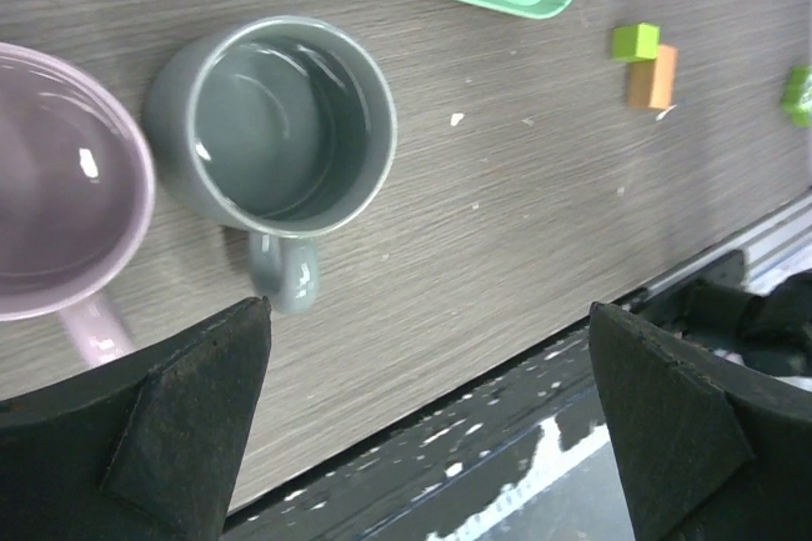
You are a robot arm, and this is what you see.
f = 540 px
Would pushing the grey mug at column 282, row 115 away from the purple mug at column 14, row 178 send it rightward in this image?
Answer:
Yes.
Of the two ends of the x-interval covering the grey mug at column 282, row 115 and the purple mug at column 14, row 178, which, right or left, is set by the grey mug at column 282, row 115?
Answer:
Right.
